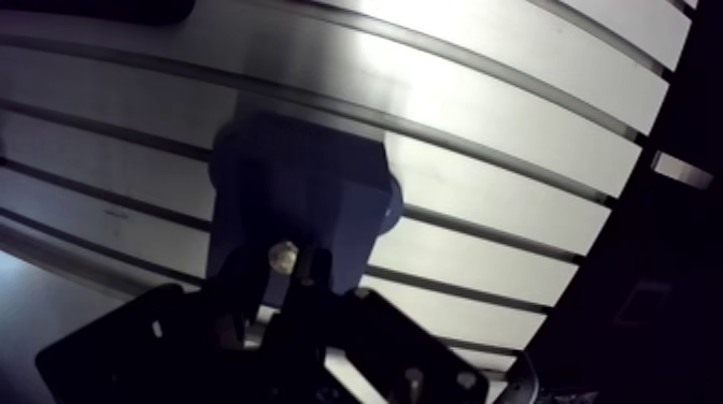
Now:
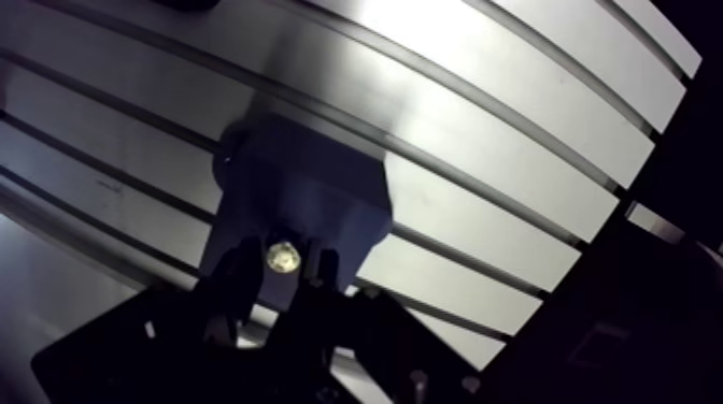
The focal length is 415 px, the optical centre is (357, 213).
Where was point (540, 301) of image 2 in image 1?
[576, 266]
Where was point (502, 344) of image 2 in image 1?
[543, 316]
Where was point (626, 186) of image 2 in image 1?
[646, 132]
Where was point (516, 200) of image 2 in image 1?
[534, 163]
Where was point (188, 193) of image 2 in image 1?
[194, 208]
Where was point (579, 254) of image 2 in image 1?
[609, 211]
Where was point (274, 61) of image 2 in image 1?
[255, 59]
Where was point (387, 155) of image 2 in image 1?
[388, 136]
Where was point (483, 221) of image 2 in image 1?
[502, 191]
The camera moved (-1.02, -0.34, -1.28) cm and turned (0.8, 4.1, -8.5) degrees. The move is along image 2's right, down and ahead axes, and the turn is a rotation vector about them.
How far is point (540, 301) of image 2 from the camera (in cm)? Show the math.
In image 1: (576, 266)
Lens distortion: too large to triangulate
Estimated depth: about 29.8 cm
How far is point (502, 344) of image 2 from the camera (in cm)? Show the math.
In image 1: (543, 316)
Lens distortion: too large to triangulate
Estimated depth: about 31.9 cm
